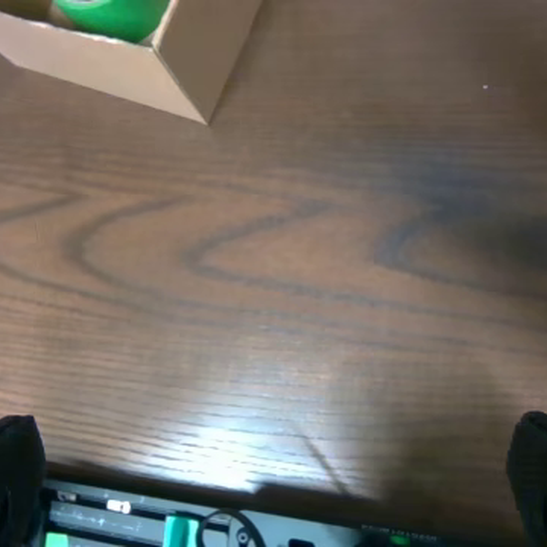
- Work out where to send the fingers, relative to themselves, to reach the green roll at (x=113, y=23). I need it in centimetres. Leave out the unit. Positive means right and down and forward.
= -11.4, -8.7, 31.3
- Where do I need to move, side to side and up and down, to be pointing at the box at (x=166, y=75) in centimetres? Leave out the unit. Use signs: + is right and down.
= -6.8, -5.5
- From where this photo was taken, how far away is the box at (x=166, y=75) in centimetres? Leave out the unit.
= 31.0
